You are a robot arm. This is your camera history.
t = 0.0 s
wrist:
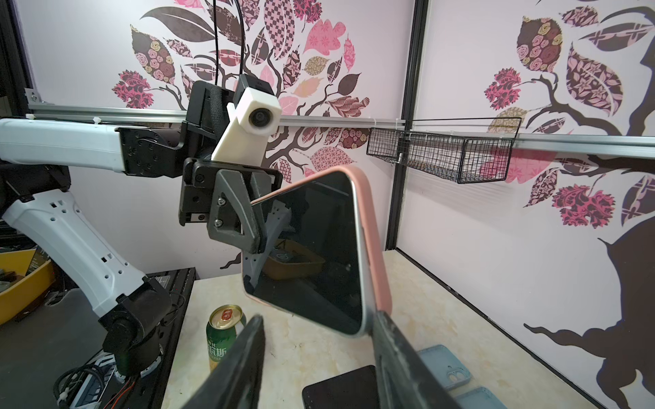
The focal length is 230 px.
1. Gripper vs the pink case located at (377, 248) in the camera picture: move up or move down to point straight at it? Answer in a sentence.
In my own camera frame, to point at the pink case located at (377, 248) I have to go up.
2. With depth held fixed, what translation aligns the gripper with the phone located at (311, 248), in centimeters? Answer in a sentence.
Aiming the tool tip at the phone located at (311, 248) without moving forward requires 0.2 centimetres to the left and 0.6 centimetres up.
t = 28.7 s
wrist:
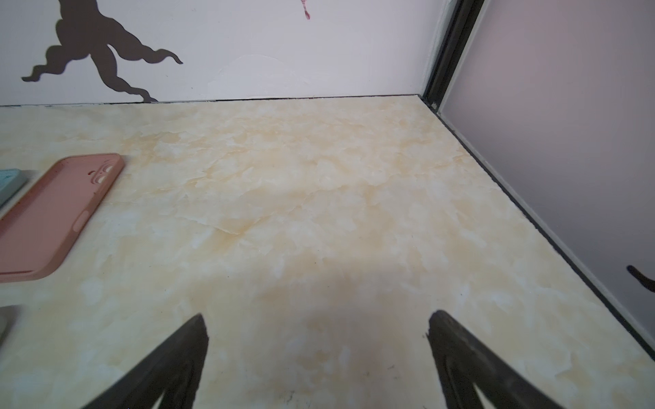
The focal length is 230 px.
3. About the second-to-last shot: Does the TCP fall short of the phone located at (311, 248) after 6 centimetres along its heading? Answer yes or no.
no
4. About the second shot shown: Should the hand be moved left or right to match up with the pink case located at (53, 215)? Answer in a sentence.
Measured against the claw, the pink case located at (53, 215) lies left.
